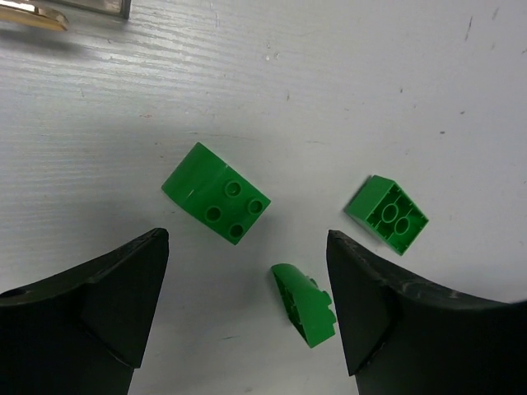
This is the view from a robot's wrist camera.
Suppose the wrist-camera picture is spun 180 degrees. Of the wedge or the green brick at 216,193, which ends up closer to the image's bottom?
the green brick
In a left-right flipped copy of this picture, which side would the wedge be on relative to the green brick at 216,193, left or right?
left
Coming at the green brick at 216,193 from the side opposite the wedge: is that the left or right in the camera image?
left
In a coordinate system for this image where y increases upward, would the wedge get a lower y value than the green brick at 216,193?
yes
